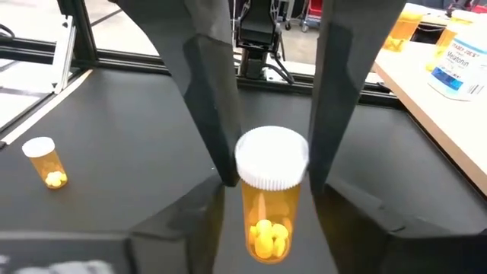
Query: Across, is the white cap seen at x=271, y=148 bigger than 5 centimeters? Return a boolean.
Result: False
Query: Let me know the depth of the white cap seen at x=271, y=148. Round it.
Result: ~9 centimeters.
